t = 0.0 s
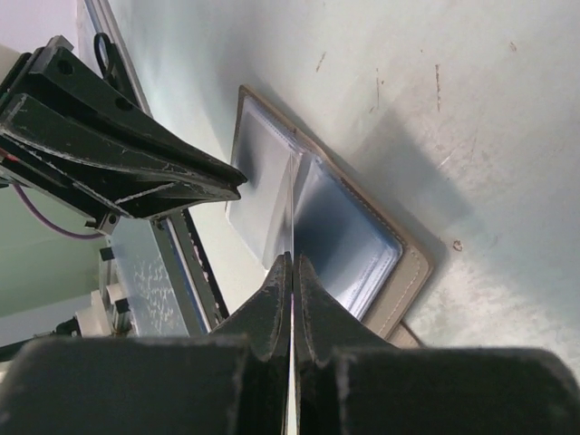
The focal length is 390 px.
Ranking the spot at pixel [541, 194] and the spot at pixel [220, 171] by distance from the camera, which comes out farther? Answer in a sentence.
Of the pair the spot at pixel [541, 194] and the spot at pixel [220, 171], the one farther out is the spot at pixel [220, 171].

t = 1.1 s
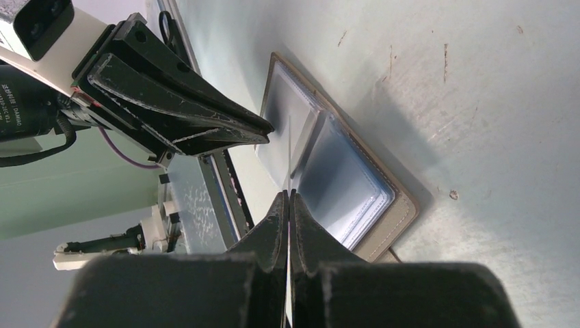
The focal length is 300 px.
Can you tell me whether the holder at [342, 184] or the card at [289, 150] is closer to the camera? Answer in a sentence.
For the holder at [342, 184] versus the card at [289, 150], closer to the camera is the holder.

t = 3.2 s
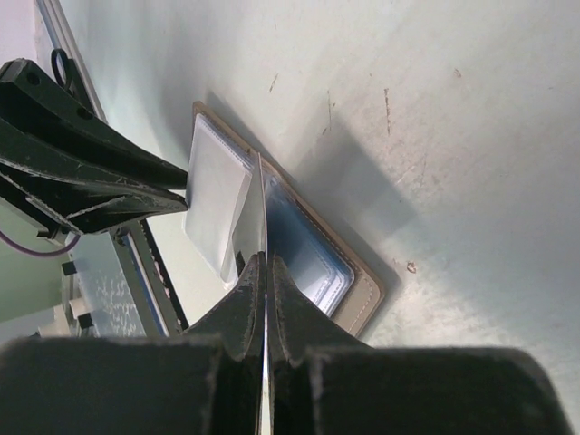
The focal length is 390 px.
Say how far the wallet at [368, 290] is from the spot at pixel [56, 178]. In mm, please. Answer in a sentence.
The actual distance between the wallet at [368, 290] and the spot at pixel [56, 178] is close to 184 mm.

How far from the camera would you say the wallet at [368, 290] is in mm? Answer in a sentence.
The wallet at [368, 290] is at a depth of 156 mm.

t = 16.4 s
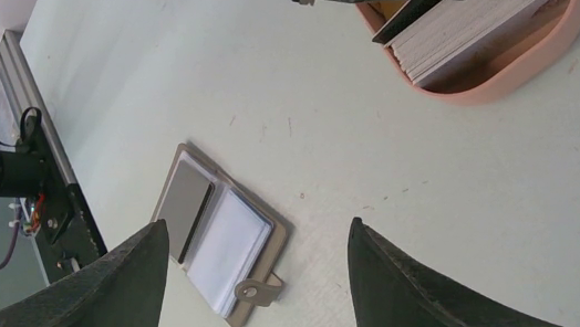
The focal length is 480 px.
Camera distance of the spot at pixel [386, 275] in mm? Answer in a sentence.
The camera depth at the spot at pixel [386, 275] is 104 mm.

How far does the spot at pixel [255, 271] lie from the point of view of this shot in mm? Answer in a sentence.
Relative to the camera, the spot at pixel [255, 271] sits at a depth of 389 mm.

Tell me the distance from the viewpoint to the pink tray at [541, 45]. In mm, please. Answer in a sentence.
The depth of the pink tray at [541, 45] is 248 mm.

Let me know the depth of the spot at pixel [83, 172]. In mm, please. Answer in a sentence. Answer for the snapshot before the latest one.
The distance from the camera to the spot at pixel [83, 172] comes out to 226 mm.

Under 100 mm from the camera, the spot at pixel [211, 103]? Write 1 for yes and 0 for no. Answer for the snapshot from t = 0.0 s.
0

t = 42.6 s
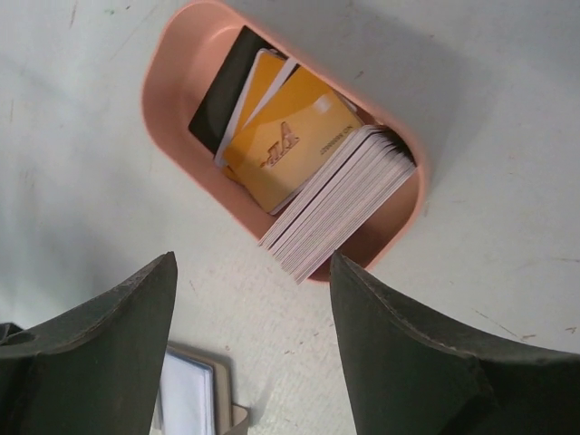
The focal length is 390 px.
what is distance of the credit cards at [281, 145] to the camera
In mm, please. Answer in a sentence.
In this image, the depth of the credit cards at [281, 145] is roughly 252 mm.

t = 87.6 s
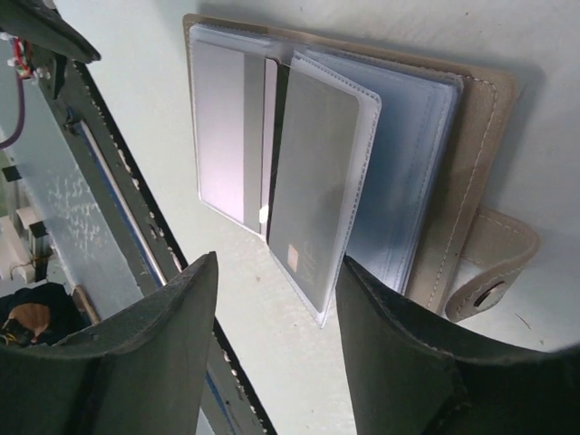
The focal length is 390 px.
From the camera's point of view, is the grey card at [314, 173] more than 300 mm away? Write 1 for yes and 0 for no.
0

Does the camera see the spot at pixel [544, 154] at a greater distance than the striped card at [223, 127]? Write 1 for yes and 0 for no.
0

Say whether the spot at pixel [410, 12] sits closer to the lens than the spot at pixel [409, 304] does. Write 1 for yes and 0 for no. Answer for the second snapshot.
0

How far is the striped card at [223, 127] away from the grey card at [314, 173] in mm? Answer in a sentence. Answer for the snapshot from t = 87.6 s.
Going straight from the striped card at [223, 127] to the grey card at [314, 173] covers 65 mm.

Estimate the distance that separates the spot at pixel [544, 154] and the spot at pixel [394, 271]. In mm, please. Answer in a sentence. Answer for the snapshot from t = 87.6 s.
In the real scene, the spot at pixel [544, 154] and the spot at pixel [394, 271] are separated by 60 mm, point to point.

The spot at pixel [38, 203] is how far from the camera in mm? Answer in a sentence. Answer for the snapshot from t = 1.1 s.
The distance between the lens and the spot at pixel [38, 203] is 1567 mm.

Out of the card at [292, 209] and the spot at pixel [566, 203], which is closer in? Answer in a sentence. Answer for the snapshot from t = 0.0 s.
Looking at the card at [292, 209] and the spot at pixel [566, 203], the camera sits closer to the spot at pixel [566, 203].

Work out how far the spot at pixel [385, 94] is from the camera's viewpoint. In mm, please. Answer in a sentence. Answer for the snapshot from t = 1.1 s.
The spot at pixel [385, 94] is at a depth of 152 mm.

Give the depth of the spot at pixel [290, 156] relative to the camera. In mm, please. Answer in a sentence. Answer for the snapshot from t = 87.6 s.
By my estimate, the spot at pixel [290, 156] is 157 mm from the camera.

